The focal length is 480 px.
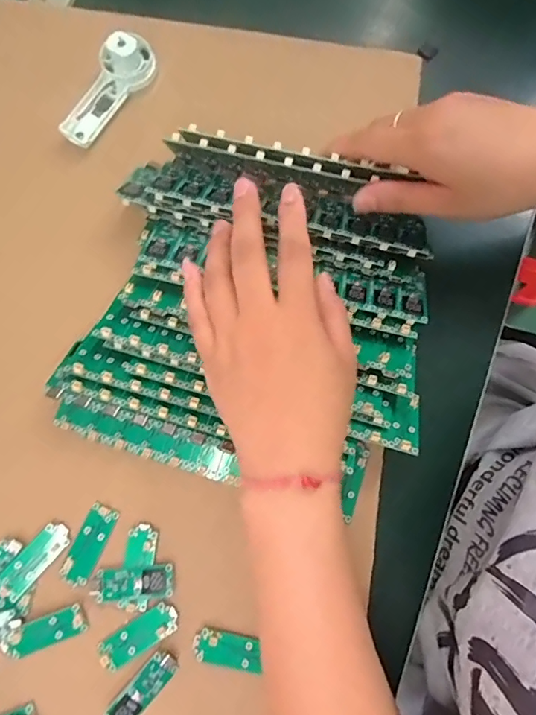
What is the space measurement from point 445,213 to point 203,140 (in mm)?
160

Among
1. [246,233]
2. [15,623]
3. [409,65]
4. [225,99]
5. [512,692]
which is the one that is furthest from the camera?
[225,99]

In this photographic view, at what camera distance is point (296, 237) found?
24.9 cm

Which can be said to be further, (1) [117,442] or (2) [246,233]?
(1) [117,442]

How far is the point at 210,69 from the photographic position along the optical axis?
41.3 centimetres

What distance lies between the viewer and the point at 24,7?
0.387 metres

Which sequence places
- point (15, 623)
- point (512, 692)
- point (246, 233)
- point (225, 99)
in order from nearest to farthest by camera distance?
1. point (512, 692)
2. point (246, 233)
3. point (15, 623)
4. point (225, 99)

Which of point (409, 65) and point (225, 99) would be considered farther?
point (225, 99)

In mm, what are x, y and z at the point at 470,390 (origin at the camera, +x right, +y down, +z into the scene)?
(167, 27, 399)

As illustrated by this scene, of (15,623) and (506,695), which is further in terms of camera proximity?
(15,623)

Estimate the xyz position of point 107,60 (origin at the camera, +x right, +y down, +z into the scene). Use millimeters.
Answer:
(-121, -223, 363)

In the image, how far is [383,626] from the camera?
0.364 m

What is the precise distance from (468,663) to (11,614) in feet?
0.864

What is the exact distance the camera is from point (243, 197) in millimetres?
263

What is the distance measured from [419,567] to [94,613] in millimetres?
242

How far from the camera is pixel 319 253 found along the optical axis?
323 mm

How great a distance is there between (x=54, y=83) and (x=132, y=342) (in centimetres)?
23.9

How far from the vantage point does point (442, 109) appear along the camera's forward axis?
0.884 ft

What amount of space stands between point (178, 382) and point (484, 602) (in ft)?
0.663

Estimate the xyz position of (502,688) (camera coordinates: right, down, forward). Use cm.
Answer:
(9.8, 13.8, 20.1)

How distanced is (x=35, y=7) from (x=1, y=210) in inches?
6.51

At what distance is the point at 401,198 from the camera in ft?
0.953

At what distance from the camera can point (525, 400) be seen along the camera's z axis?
41.2cm
